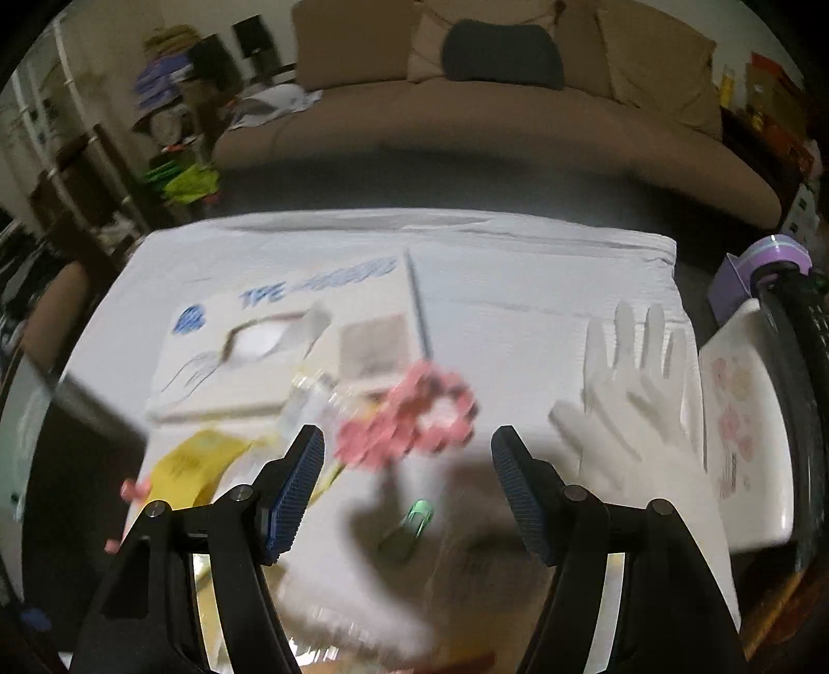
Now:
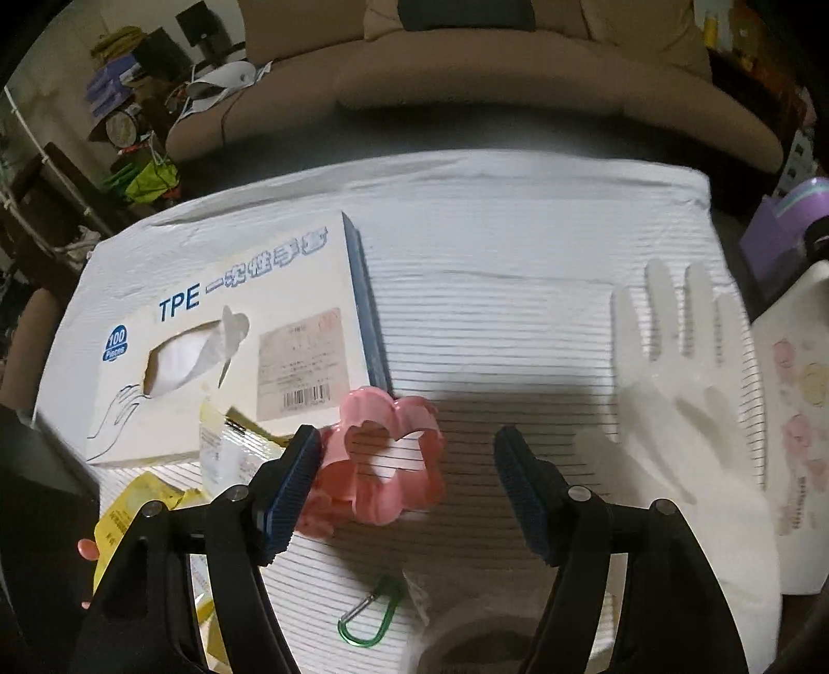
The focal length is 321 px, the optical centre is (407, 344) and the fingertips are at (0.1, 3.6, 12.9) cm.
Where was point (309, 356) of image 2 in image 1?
[380, 343]
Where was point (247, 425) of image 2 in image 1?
[331, 385]
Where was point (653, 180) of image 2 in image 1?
[629, 243]
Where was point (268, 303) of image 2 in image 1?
[347, 304]
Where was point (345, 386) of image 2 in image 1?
[408, 363]
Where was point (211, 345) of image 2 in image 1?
[293, 330]
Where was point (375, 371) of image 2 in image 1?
[427, 357]
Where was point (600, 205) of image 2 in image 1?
[588, 261]
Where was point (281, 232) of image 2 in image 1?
[355, 255]
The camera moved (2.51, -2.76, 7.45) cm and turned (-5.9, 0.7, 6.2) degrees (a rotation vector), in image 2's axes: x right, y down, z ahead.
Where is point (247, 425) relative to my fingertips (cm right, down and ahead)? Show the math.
Match in image 1: (331, 385)
Lens distortion: too large to triangulate
Depth: about 13.6 cm
Right of the camera: about -7.6 cm
Down from the camera: about 3.8 cm
Offset = (right, down, depth) - fingertips = (-7.6, 3.8, 13.6) - (0.1, 3.6, 12.9) = (-7.7, 0.2, 0.7) cm
Between the fingers? no
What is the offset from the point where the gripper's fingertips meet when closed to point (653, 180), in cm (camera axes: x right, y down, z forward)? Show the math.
Match in image 1: (629, 243)
Lens distortion: too large to triangulate
Depth: about 14.5 cm
Right of the camera: about 16.5 cm
Down from the camera: about -11.1 cm
Offset = (right, down, depth) - fingertips = (16.5, -11.1, 14.5) - (0.1, 3.6, 12.9) = (16.4, -14.7, 1.6) cm
Between the fingers? no
